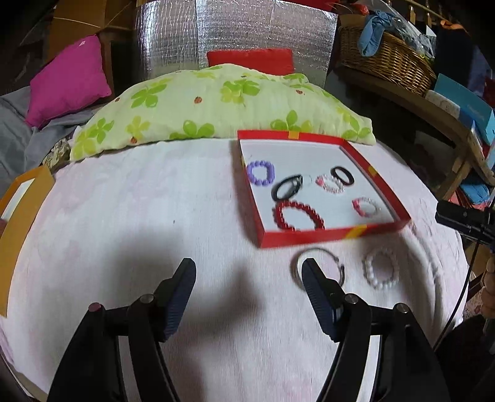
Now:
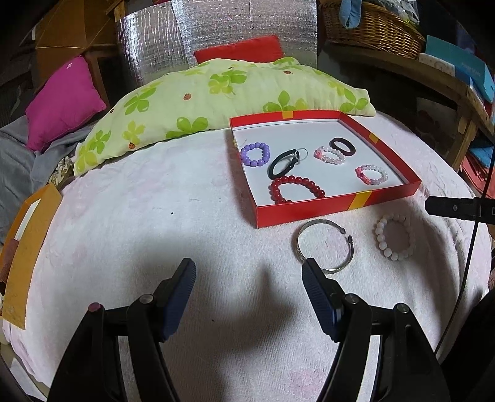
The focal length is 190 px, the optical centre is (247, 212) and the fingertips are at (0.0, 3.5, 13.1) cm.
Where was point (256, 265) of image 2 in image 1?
[256, 283]
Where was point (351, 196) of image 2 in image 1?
[348, 229]
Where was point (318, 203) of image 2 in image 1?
[319, 233]
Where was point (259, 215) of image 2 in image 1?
[264, 238]
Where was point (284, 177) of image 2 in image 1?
[287, 201]
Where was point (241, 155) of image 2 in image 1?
[247, 172]
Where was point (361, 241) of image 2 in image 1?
[352, 270]
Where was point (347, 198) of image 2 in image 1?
[344, 230]
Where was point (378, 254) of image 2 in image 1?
[365, 283]
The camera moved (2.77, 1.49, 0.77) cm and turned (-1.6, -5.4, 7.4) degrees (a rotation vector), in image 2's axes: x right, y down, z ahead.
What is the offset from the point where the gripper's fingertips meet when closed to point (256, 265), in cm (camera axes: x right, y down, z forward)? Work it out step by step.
Match in image 1: (256, 283)
Lens distortion: small
Without the rotation = (256, 283) rotated by (1.6, 5.4, -7.4) degrees = (283, 275)
Parallax in x = 283 - 256 = 27 px
Pixels from centre = 283 - 247 = 36 px
Depth = (focal length · move right - pixels from centre · move ahead) / parallax = (190 · 2.77 - 36 · 0.77) / 27 = (526.3 - 27.72) / 27 = 498.58 / 27 = 18.5 cm
Right of the camera ≈ 0.9 cm
Down from the camera ≈ 5.3 cm
Offset = (right, down, depth) - fingertips = (0.9, 5.3, 18.5) - (0.0, 3.5, 13.1) = (0.9, 1.8, 5.4) cm
Between the fingers? no
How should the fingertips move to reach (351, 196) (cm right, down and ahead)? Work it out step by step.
Match in image 1: (348, 229)
Lens distortion: large, but it has little effect on this depth
Without the rotation = (348, 229) rotated by (1.6, 5.4, -7.4) degrees = (373, 209)
Parallax in x = 373 - 351 = 22 px
Pixels from centre = 373 - 247 = 126 px
Depth = (focal length · move right - pixels from centre · move ahead) / parallax = (190 · 2.77 - 126 · 0.77) / 22 = (526.3 - 97.02) / 22 = 429.28 / 22 = 19.5 cm
Right of the camera ≈ 12.0 cm
Down from the camera ≈ -1.8 cm
Offset = (right, down, depth) - fingertips = (12.0, -1.8, 19.5) - (0.0, 3.5, 13.1) = (12.0, -5.3, 6.4) cm
Between the fingers? no
